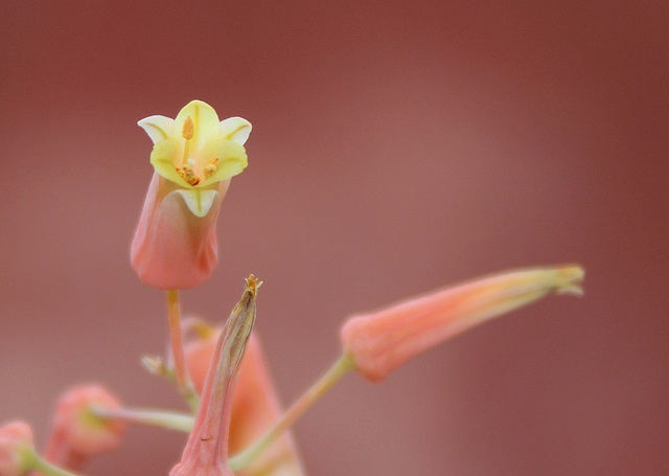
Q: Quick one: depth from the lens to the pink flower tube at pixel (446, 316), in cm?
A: 14.6cm
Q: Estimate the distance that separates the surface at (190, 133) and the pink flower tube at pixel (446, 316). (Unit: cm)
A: 3.9cm
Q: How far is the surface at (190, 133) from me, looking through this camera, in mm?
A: 131mm
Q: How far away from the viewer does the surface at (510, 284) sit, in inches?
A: 5.8in
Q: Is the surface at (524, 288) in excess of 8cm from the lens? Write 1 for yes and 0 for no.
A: 1
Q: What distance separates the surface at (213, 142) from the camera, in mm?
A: 130mm
